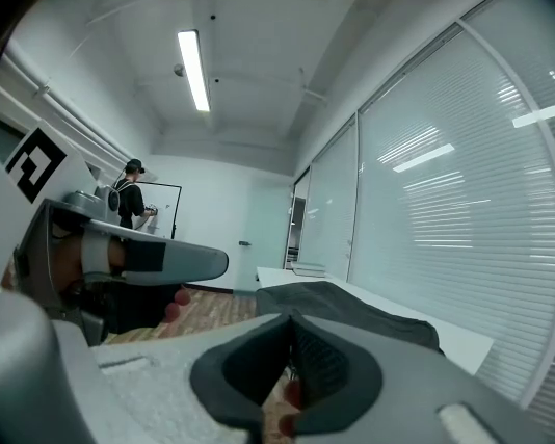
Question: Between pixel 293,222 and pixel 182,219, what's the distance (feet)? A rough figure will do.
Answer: about 7ft

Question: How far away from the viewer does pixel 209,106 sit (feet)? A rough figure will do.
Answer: about 7ft

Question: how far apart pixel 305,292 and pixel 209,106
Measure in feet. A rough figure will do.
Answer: about 9ft

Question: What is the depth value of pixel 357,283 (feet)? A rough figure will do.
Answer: about 3ft

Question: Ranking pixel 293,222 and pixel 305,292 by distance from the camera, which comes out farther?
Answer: pixel 293,222

